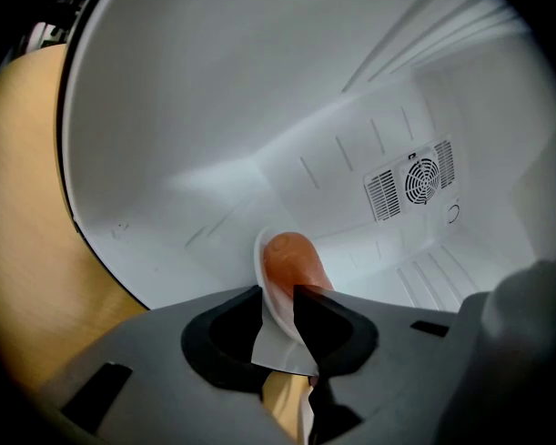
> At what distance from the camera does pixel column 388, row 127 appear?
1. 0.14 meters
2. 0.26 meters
1. 0.14 meters
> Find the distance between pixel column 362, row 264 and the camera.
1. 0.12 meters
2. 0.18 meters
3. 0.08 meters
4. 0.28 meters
4. 0.28 meters
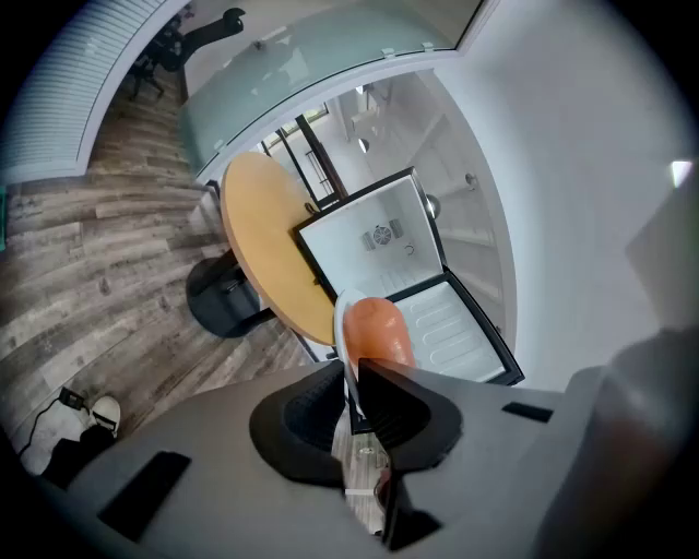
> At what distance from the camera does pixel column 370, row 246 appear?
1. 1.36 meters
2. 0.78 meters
2. 0.78 meters
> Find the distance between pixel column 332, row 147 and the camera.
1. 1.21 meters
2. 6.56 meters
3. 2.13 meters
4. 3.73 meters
4. 3.73 meters
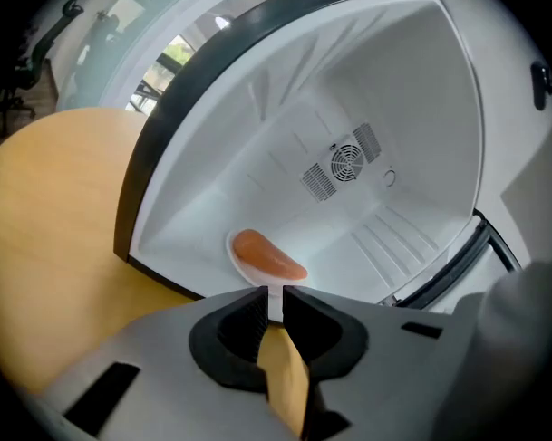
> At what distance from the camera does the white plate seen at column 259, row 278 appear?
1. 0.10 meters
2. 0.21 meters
2. 0.21 meters
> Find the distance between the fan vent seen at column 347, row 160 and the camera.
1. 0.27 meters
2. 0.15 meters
1. 0.27 meters
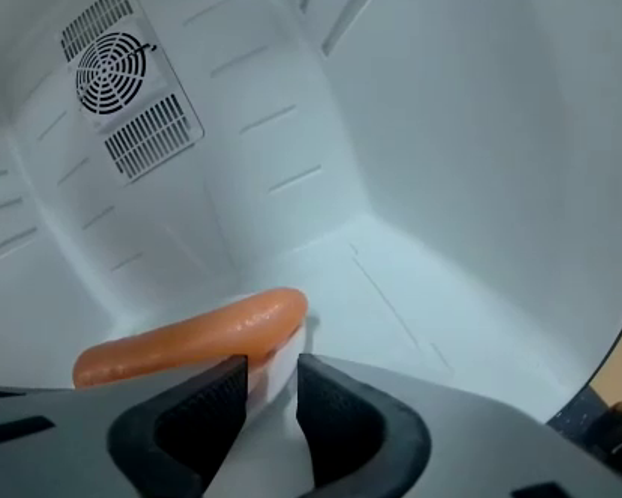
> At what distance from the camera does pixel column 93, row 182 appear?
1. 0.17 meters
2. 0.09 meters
1. 0.17 meters
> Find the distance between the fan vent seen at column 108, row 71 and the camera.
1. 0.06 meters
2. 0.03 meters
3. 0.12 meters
3. 0.12 meters
